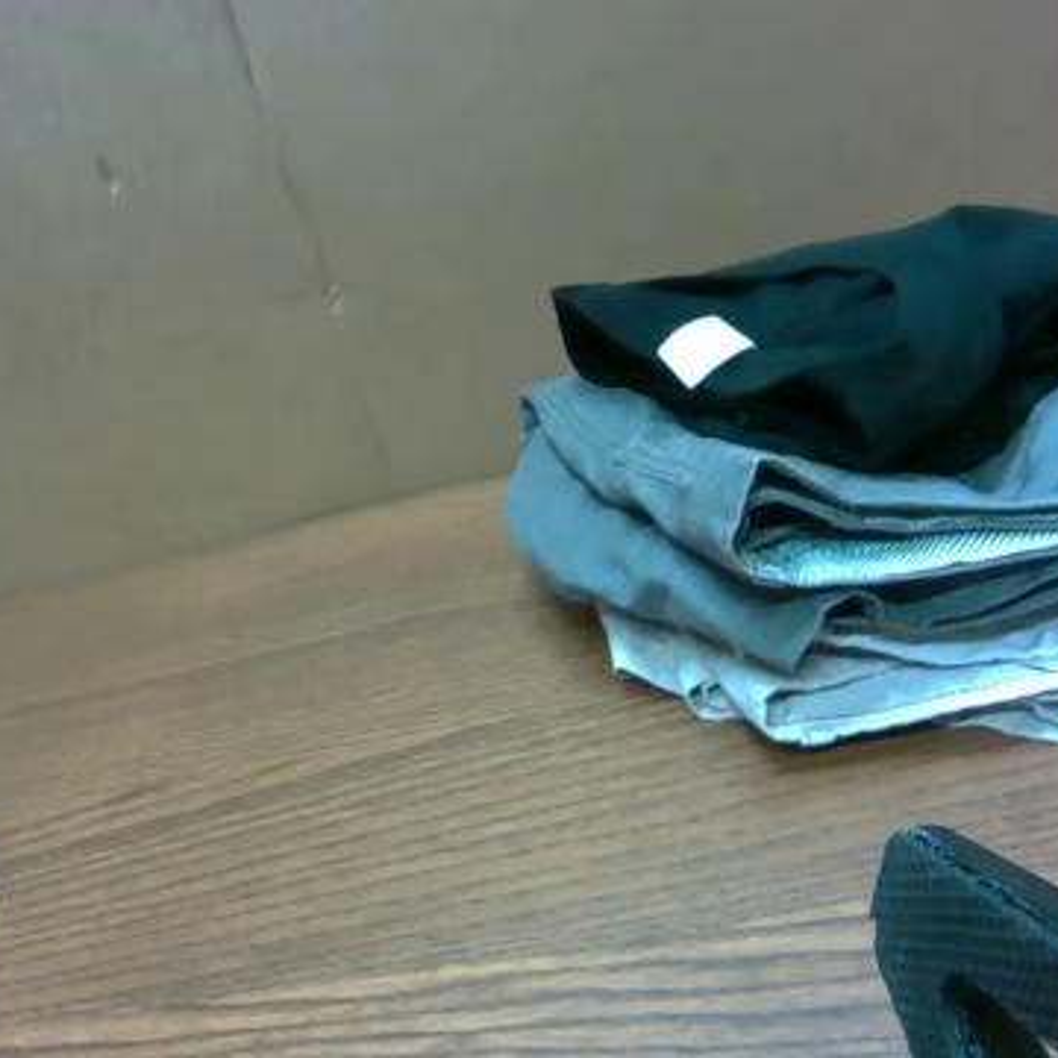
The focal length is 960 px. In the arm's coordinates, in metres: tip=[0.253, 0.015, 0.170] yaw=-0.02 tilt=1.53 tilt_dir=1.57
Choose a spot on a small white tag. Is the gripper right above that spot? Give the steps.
Small white tag: pixel (709, 339)
Spot straight below the gripper: below the picture
Error right in the picture ≈ 0.102 m
Error up in the picture ≈ 0.344 m
Picture right, in the arm's axes = (cos(yaw), sin(yaw)) = (cos(-0.02), sin(-0.02)) = (1.000, -0.020)
Picture up, in the arm's axes = (-sin(yaw), cos(yaw)) = (0.020, 1.000)
Move = error right · picture right + error up · picture up = 0.102 · (1.000, -0.020) + 0.344 · (0.020, 1.000) = (0.109, 0.342) m
Target = tip + move = (0.253, 0.015) + (0.109, 0.342) = (0.362, 0.357) m
Distance to move = √(0.109² + 0.342²) = 0.359 m
Lined up (within 0.02 m)? 0.359 ≥ 0.02, so no
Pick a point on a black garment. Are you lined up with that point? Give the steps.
Black garment: pixel (924, 324)
Spot straight below the gripper: below the picture
Error right in the picture ≈ 0.168 m
Error up in the picture ≈ 0.280 m
Picture right, in the arm's axes = (cos(yaw), sin(yaw)) = (cos(-0.02), sin(-0.02)) = (1.000, -0.020)
Picture up, in the arm's axes = (-sin(yaw), cos(yaw)) = (0.020, 1.000)
Move = error right · picture right + error up · picture up = 0.168 · (1.000, -0.020) + 0.280 · (0.020, 1.000) = (0.174, 0.277) m
Target = tip + move = (0.253, 0.015) + (0.174, 0.277) = (0.427, 0.292) m
Distance to move = √(0.174² + 0.277²) = 0.327 m
Lined up (within 0.02 m)? 0.327 ≥ 0.02, so no
